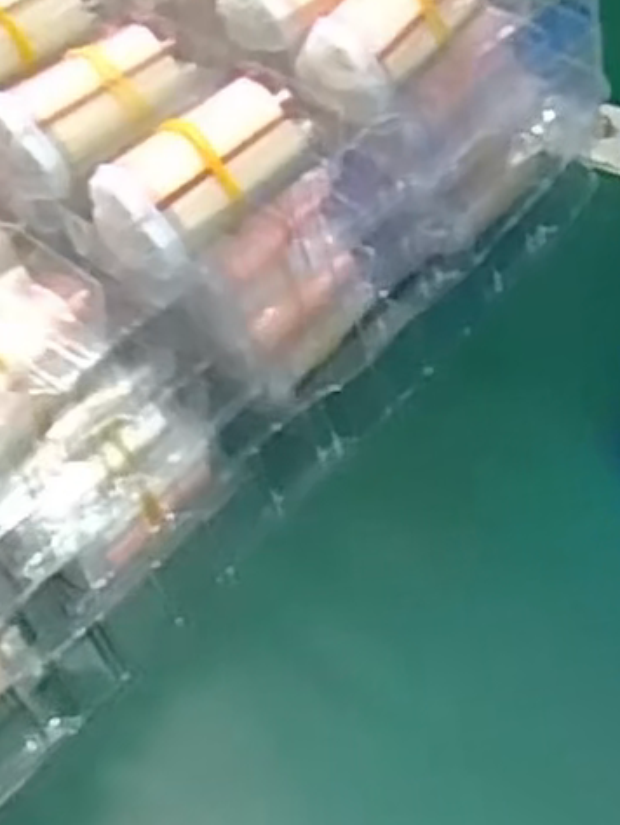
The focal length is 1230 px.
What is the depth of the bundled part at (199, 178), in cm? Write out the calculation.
Edges: (109, 254), (285, 88)
Real size ≈ 7.1 cm
Apparent size = √((285 − 109)² + (254 − 88)²) = 242 px
Depth = focal length × real size ÷ apparent size = 1230 × 7.1 ÷ 242 = 36.1 cm
